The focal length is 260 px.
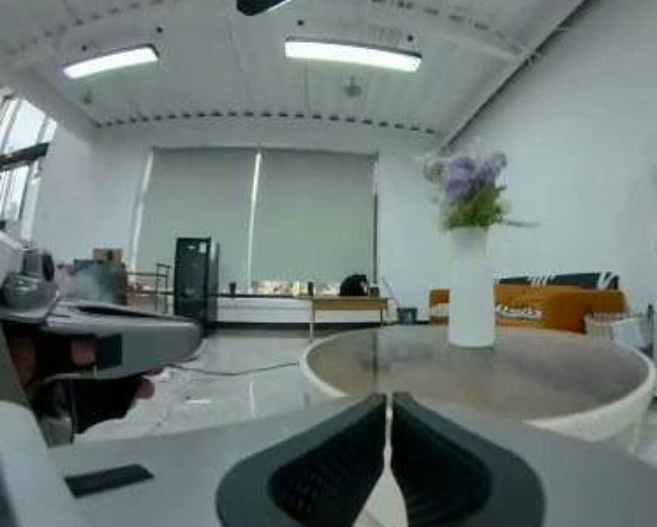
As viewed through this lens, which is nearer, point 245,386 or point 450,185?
point 450,185

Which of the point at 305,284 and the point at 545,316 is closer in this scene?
the point at 545,316

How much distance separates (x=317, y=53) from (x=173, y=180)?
285.1cm

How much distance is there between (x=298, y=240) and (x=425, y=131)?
2446mm

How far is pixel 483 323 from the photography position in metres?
0.42

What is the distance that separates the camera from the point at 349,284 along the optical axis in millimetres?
3487

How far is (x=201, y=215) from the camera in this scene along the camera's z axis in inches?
146.68

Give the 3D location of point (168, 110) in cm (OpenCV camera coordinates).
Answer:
(-230.9, -208.3, 334.5)

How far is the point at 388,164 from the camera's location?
3.58 m

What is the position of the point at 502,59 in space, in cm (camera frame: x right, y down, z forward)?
(147.5, -192.2, 175.4)

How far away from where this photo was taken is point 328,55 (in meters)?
1.98

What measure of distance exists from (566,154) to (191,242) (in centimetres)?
356.1

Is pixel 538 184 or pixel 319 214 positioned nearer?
pixel 538 184

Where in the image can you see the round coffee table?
(536,371)

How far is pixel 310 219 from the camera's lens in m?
3.72

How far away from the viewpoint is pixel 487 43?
1.66 m

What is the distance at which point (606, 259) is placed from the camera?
3.692 ft

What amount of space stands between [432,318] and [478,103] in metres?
2.48
